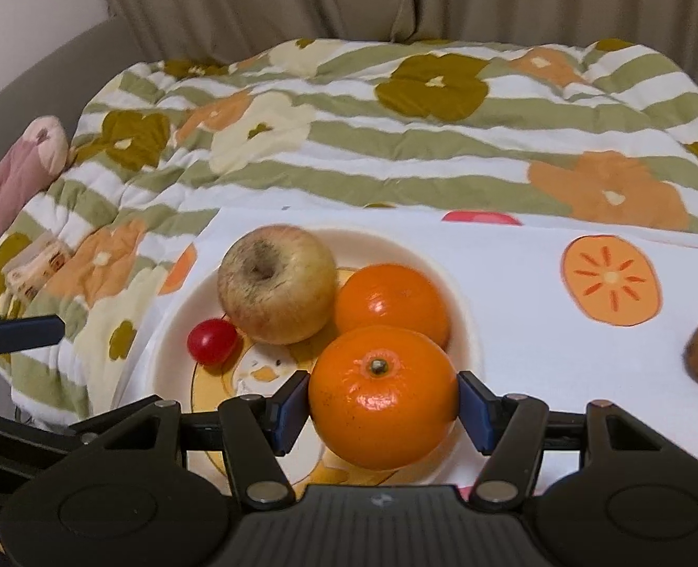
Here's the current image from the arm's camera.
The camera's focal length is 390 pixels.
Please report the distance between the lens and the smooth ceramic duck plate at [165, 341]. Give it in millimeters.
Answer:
236 millimeters
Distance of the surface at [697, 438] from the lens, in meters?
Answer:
0.153 meters
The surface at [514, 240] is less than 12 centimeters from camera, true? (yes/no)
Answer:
no
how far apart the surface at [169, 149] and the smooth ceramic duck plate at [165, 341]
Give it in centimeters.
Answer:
80.9 centimeters
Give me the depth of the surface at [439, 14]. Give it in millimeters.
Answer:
938 millimeters
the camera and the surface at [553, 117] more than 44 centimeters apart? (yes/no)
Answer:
yes
